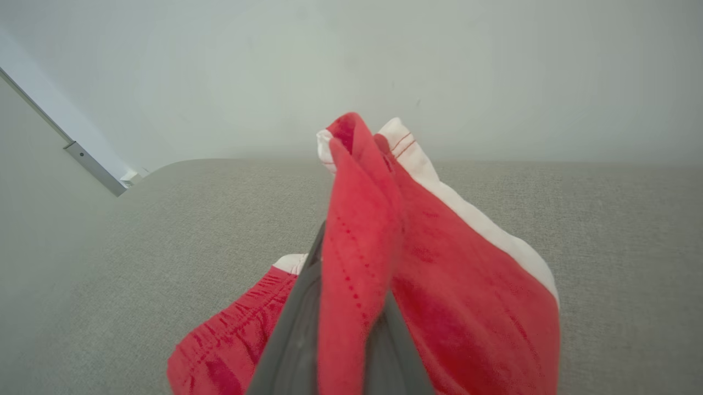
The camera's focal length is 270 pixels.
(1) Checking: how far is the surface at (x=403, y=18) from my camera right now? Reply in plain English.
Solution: I'd estimate 30.4 centimeters.
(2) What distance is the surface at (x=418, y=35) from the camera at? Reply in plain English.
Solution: 31.0 centimeters from the camera.
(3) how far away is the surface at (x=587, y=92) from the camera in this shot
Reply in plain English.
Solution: Approximately 28.8 centimeters.
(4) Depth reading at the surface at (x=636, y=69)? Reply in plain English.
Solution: 25.7 centimeters from the camera.
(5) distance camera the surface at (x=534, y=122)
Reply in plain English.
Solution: About 33.1 centimeters.
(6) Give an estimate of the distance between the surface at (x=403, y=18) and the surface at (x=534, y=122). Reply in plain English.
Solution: That's roughly 20.4 centimeters.
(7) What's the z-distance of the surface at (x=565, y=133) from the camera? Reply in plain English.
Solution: The camera is 32.6 centimeters from the surface at (x=565, y=133).
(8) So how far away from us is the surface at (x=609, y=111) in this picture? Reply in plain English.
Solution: The camera is 29.2 centimeters from the surface at (x=609, y=111).
